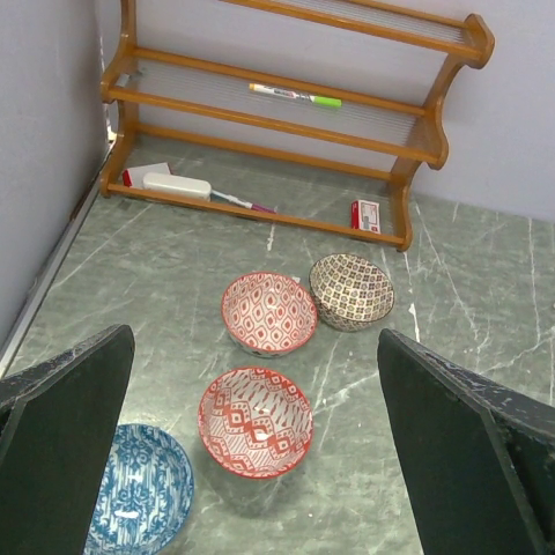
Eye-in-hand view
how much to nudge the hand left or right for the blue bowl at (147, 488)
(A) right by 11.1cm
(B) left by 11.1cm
B
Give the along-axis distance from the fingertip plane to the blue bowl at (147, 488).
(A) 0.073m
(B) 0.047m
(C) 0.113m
B
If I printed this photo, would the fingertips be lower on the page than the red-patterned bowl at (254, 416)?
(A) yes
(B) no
B
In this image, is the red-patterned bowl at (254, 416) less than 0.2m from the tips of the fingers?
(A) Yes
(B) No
B
